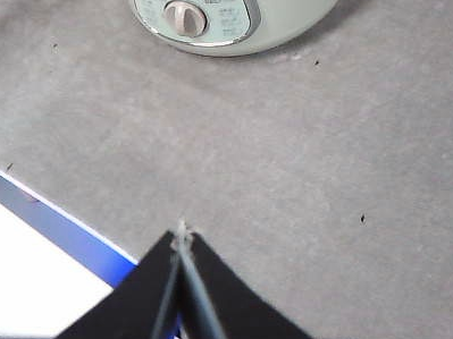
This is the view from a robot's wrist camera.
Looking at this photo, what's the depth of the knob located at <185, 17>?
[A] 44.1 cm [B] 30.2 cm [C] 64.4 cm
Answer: [A]
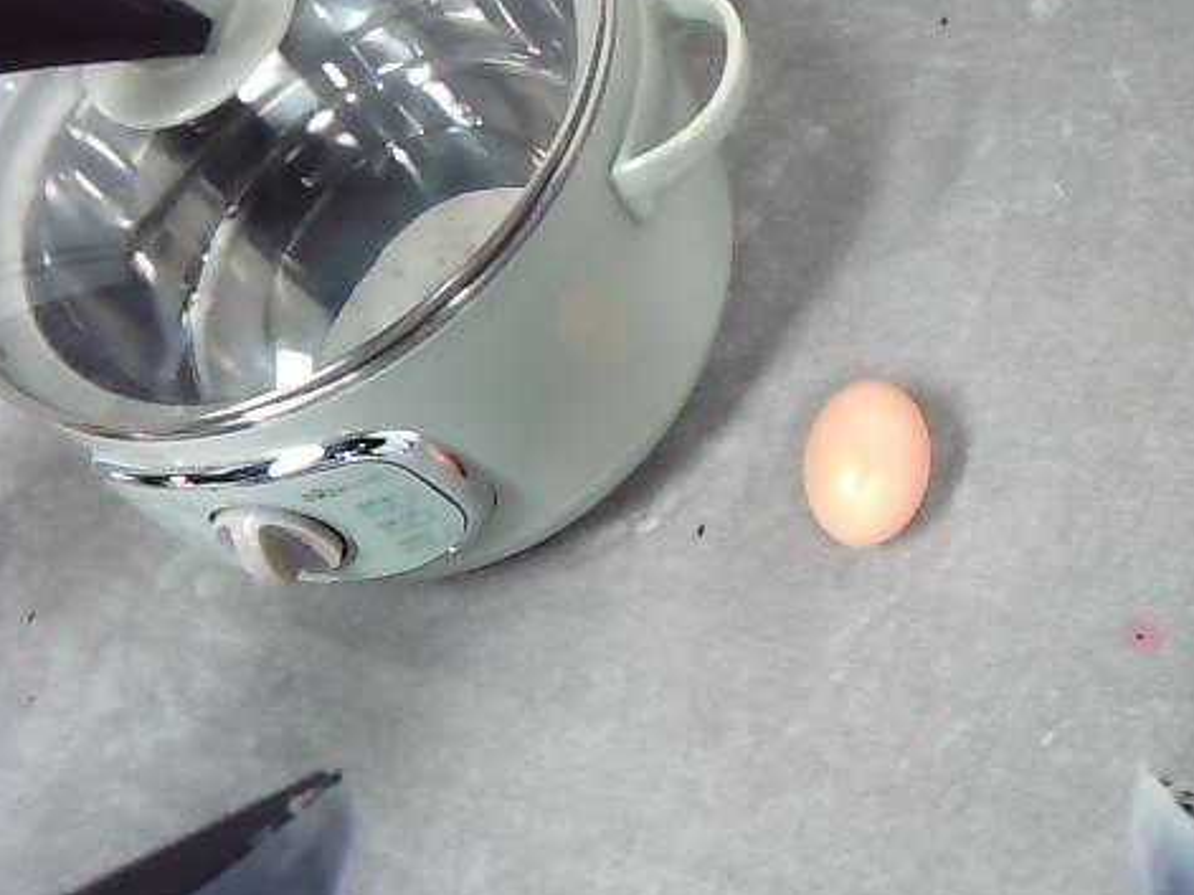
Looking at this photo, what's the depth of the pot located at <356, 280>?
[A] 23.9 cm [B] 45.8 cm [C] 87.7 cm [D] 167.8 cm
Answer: [B]
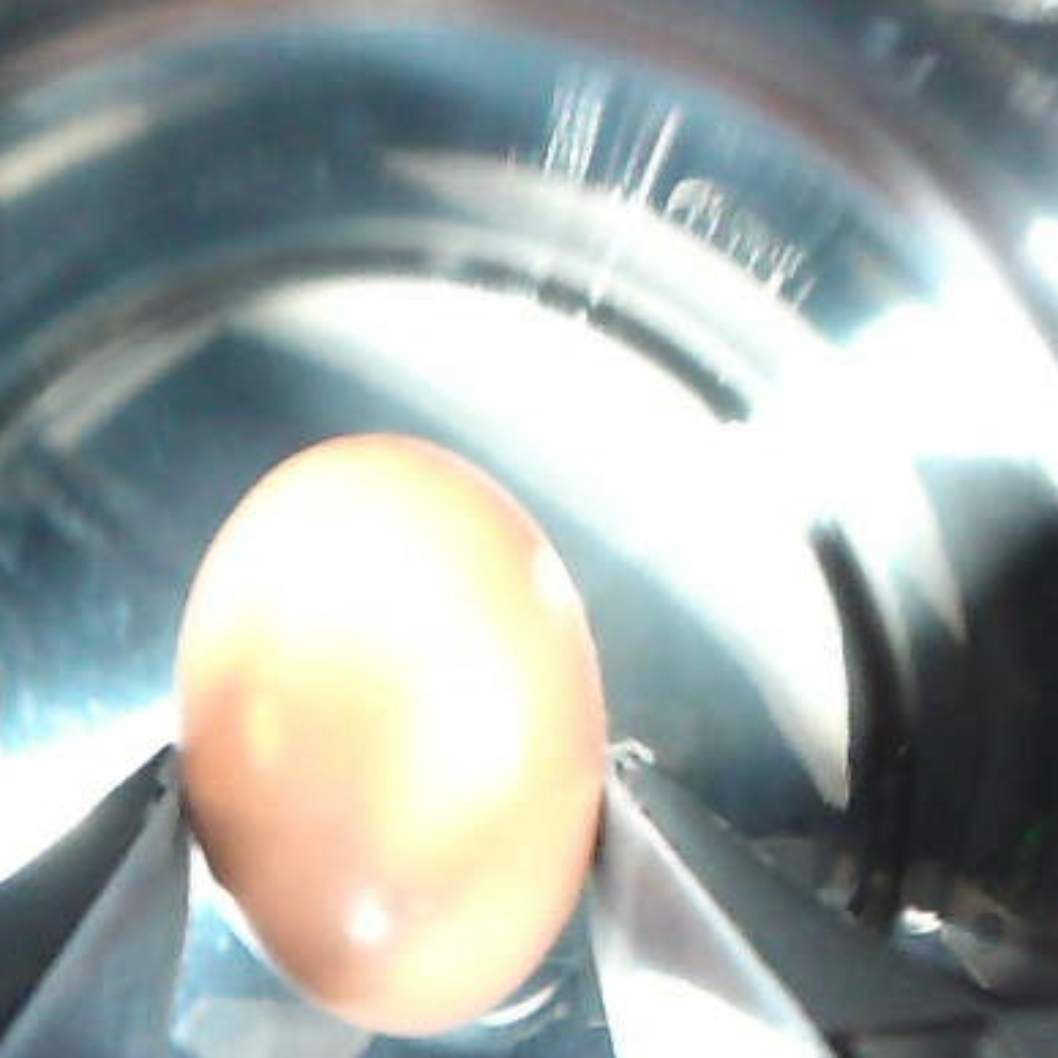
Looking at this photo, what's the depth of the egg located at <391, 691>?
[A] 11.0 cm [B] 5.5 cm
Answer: [A]
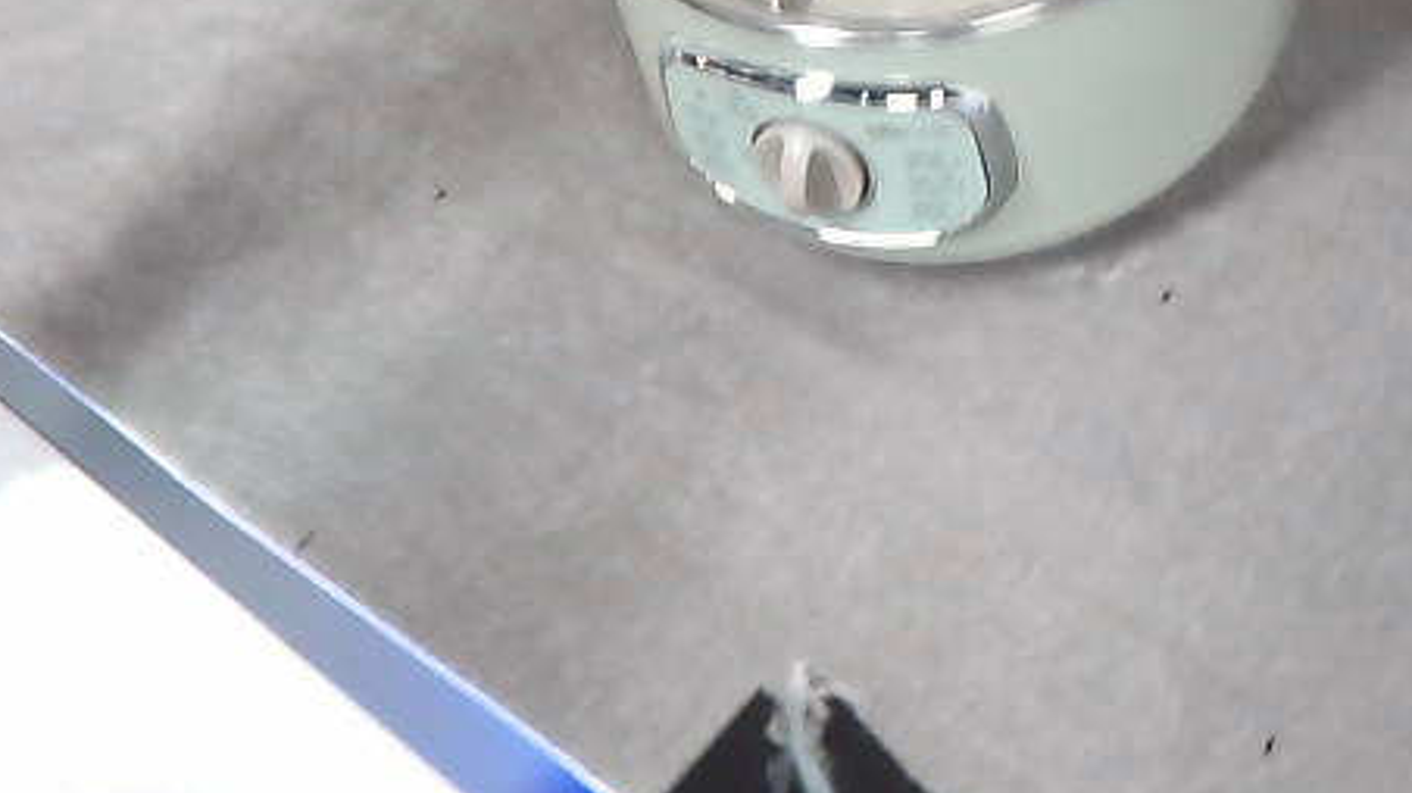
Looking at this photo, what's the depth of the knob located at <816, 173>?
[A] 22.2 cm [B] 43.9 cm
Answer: [B]
